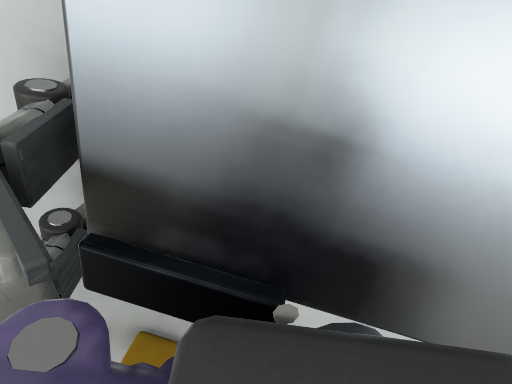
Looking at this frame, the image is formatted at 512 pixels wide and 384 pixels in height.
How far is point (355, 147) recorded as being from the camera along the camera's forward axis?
60mm

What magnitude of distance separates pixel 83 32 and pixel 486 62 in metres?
0.07

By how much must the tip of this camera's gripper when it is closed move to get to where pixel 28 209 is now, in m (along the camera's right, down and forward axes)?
(-0.126, 0.017, 0.028)

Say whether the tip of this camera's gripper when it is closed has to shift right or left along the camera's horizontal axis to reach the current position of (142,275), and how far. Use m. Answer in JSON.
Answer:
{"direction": "left", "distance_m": 0.026}

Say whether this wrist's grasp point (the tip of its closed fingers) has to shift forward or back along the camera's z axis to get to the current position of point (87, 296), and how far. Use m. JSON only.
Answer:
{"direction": "forward", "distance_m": 0.059}

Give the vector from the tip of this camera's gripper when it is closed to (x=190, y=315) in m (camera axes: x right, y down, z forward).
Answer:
(-0.015, 0.039, -0.069)

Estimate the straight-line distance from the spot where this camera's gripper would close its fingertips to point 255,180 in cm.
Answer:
8.6

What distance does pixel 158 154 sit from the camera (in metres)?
0.07

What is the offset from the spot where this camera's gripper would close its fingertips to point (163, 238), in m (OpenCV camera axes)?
(-0.021, 0.019, -0.072)

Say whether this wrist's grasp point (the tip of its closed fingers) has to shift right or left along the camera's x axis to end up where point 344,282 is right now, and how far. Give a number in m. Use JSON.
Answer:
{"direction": "right", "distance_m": 0.024}

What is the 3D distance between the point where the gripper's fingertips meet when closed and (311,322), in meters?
0.09

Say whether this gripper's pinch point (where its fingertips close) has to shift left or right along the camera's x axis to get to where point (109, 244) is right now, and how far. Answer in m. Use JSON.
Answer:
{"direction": "left", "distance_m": 0.034}

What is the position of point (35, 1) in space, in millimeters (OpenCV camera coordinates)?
(-84, -73, 123)

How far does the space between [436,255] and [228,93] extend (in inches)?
2.15

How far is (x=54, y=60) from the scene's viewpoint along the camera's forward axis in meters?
0.13

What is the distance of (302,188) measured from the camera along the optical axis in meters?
0.07

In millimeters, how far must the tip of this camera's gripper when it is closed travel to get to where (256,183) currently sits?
86

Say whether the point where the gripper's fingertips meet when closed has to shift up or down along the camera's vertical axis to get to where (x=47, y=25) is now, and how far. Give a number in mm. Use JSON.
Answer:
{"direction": "up", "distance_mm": 58}

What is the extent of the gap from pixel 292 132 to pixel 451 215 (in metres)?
0.04

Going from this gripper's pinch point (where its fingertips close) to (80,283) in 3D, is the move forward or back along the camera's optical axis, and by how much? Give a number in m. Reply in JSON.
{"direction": "forward", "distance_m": 0.053}
